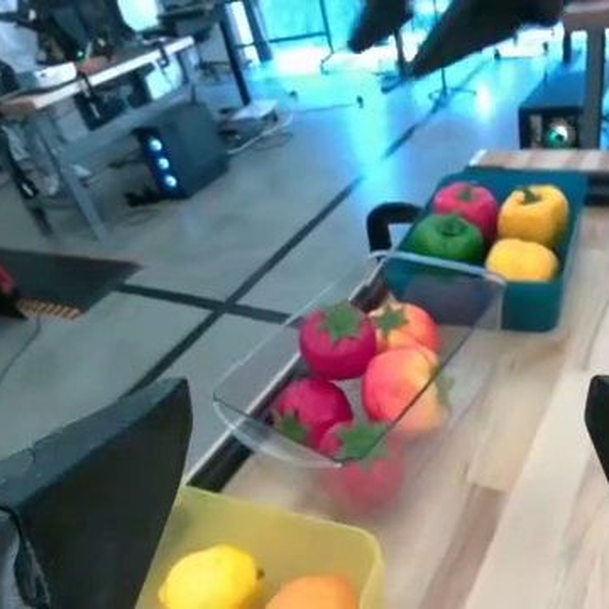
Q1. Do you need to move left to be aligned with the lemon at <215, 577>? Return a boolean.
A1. True

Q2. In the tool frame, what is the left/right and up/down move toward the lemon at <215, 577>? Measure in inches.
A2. 3.7 in to the left / 9.4 in down

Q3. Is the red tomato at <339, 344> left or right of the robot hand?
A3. Left

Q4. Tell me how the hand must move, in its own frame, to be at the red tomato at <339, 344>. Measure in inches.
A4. 0.4 in to the left / 5.1 in down / 13.0 in forward

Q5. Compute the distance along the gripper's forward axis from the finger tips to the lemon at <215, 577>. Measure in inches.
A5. 7.4 in

